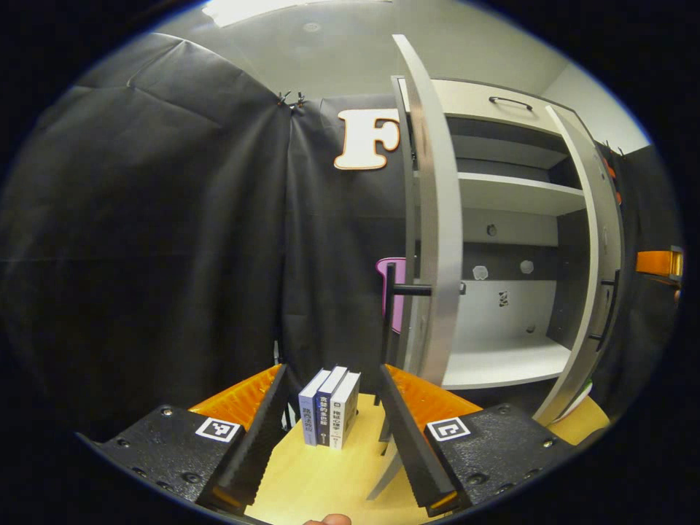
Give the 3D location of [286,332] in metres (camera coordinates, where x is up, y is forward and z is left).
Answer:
(-0.280, 0.767, 0.220)

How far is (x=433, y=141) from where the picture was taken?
0.128 meters

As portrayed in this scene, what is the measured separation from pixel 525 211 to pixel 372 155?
1.714 ft

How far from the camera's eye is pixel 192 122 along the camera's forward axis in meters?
0.317

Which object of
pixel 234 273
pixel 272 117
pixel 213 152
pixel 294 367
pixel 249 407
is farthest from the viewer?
pixel 294 367

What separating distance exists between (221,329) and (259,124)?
0.674m

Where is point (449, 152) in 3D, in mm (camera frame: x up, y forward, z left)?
(81, 126, -66)

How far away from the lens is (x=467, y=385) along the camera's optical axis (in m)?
0.345

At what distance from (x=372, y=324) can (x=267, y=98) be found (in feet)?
3.207

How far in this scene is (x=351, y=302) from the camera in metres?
0.790

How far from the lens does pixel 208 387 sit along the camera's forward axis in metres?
0.397

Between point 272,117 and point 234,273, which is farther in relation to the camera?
point 272,117

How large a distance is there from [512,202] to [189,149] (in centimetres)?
74.0

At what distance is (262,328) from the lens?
63.6cm

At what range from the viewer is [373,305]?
0.775 metres

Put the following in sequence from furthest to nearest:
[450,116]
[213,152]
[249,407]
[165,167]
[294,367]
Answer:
[294,367] > [213,152] > [450,116] > [165,167] > [249,407]

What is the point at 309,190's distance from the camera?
768mm

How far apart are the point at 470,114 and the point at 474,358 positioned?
61.1cm

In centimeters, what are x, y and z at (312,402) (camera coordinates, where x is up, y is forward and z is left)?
(-40.7, 49.3, 9.0)

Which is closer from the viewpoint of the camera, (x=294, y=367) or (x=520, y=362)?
(x=520, y=362)

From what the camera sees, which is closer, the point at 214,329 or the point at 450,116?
the point at 450,116

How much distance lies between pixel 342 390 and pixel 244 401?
0.531m

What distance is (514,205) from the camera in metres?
0.479
